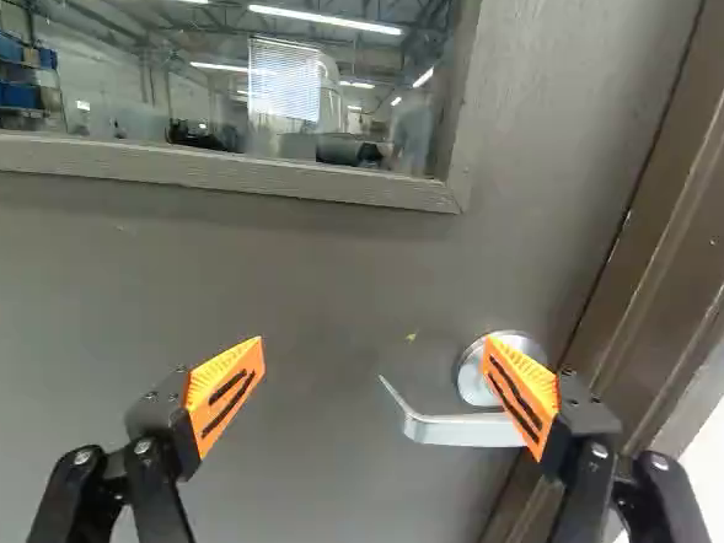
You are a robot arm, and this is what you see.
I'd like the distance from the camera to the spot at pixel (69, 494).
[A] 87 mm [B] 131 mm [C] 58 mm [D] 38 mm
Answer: [A] 87 mm
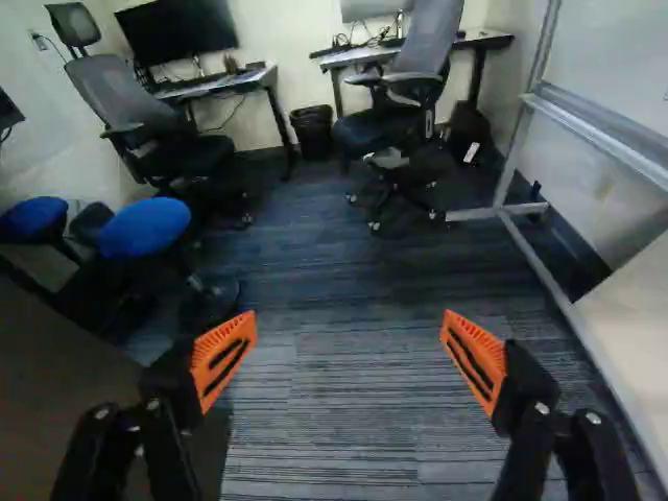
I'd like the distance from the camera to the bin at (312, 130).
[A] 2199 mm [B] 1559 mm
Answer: [A] 2199 mm
